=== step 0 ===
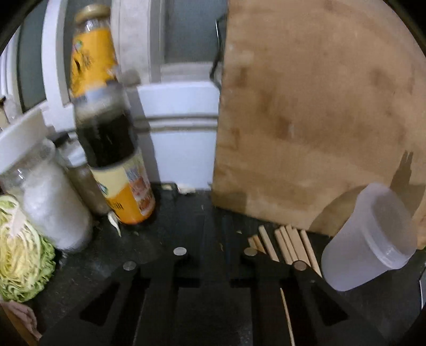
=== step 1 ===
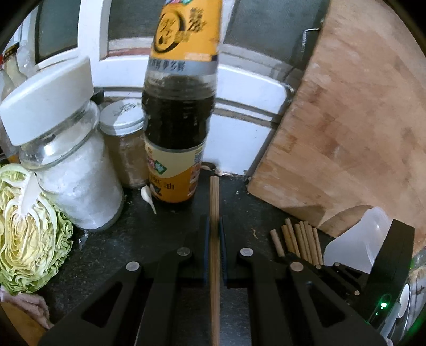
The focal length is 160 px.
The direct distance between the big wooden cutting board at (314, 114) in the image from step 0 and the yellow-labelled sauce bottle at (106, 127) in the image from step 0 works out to 178 mm.
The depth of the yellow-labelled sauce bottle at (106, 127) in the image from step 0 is 106 mm.
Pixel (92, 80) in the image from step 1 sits 141 mm from the camera.
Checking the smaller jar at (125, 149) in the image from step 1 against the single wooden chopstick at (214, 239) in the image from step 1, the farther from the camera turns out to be the smaller jar.
